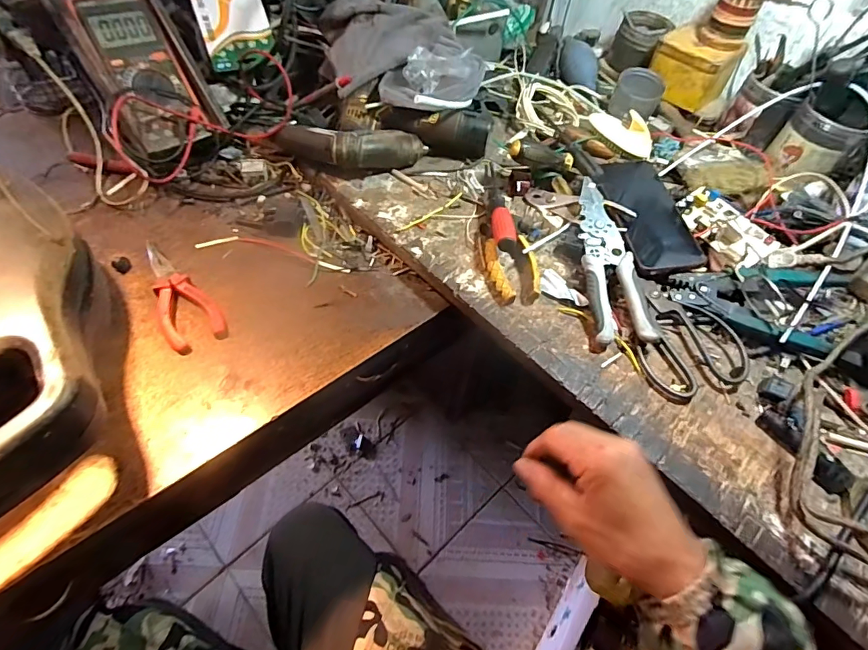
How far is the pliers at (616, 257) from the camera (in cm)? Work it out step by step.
Edge pixels: (586, 177), (645, 343)
True span across the line of sight ≈ 19.3 cm
Span in pixels = √((645 − 586)² + (343 − 177)²) = 176 px
Focal length ≈ 460 px
Distance = focal length × true span ÷ span in pixels = 460 × 19.3 ÷ 176 = 50.4 cm
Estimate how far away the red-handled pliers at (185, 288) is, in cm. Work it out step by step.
Edge pixels: (146, 244), (191, 350)
True span across the line of sight ≈ 12.3 cm
Span in pixels = √((191 − 146)² + (350 − 244)²) = 115 px
Distance = focal length × true span ÷ span in pixels = 460 × 12.3 ÷ 115 = 49.2 cm
